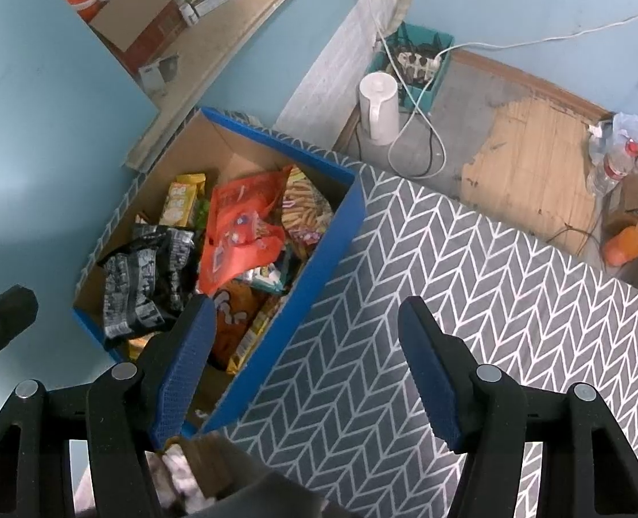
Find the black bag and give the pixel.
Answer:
(143, 285)
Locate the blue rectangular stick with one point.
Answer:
I can't answer that: there isn't a blue rectangular stick in the photo.
